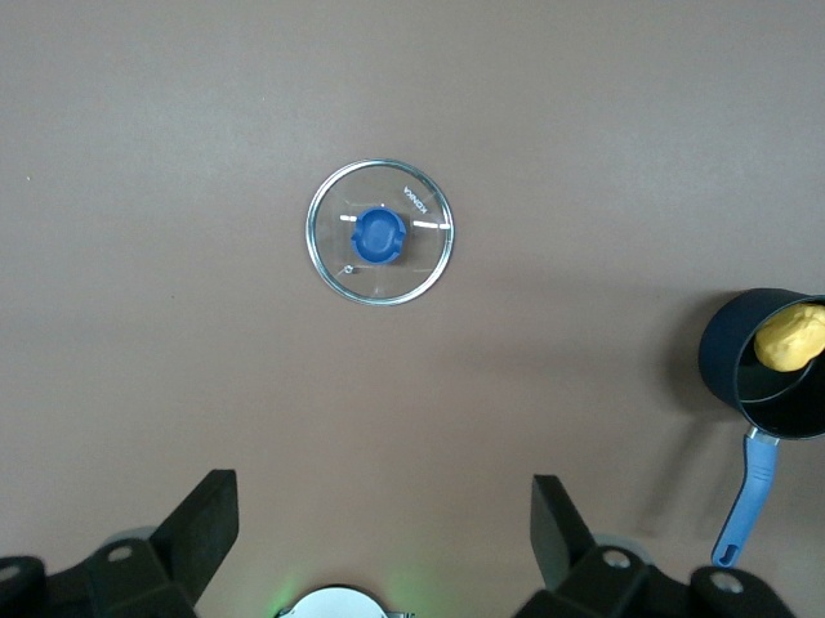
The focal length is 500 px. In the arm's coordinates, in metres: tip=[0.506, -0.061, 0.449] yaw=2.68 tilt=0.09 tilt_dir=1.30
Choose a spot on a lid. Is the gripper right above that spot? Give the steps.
Lid: at (379, 222)
Spot straight below the gripper: (401, 299)
Error right in the image: about -0.020 m
Error up in the image: about 0.093 m
Image right, in the arm's axes = (cos(yaw), sin(yaw)) = (cos(2.68), sin(2.68)) = (-0.895, 0.445)
Image up, in the arm's axes = (-sin(yaw), cos(yaw)) = (-0.445, -0.895)
Move = error right * image right + error up * image up = -0.020 * (-0.895, 0.445) + 0.093 * (-0.445, -0.895) = (-0.023, -0.092) m
Target = tip + move = (0.506, -0.061) + (-0.023, -0.092) = (0.483, -0.153) m
Length of the move = sqrt((-0.023)^2 + (-0.092)^2) = 0.095 m
Lined up (within 0.02 m)? 0.095 >= 0.02, so no
